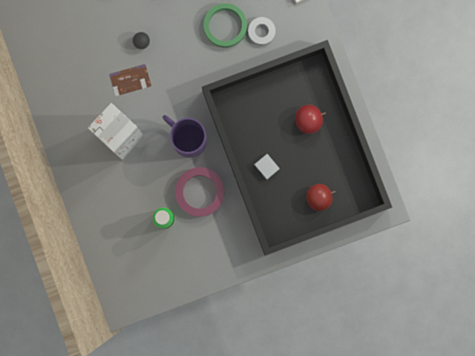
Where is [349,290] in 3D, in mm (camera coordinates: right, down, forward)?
(326, 328, 3294)

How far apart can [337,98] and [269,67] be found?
0.182 metres

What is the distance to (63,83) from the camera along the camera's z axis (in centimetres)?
257.8

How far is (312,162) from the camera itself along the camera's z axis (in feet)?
8.425

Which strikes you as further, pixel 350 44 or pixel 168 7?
pixel 350 44

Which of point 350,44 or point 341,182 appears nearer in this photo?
point 341,182

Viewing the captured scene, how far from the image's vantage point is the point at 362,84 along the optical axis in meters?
3.334

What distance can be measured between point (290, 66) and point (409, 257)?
95.0 centimetres

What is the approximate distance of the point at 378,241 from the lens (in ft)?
10.840

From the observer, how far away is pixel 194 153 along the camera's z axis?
2490mm

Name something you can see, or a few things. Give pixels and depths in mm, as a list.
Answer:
- mug (187, 136): 2568 mm
- block (266, 166): 2545 mm

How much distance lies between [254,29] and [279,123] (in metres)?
0.222

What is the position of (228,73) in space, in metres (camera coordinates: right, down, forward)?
(-0.020, -0.238, 2.582)

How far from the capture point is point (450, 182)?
331.7 cm

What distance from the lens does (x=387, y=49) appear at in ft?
10.961

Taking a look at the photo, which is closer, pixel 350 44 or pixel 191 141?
pixel 191 141

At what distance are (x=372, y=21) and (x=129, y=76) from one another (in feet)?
3.375

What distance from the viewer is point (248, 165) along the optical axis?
8.419 ft
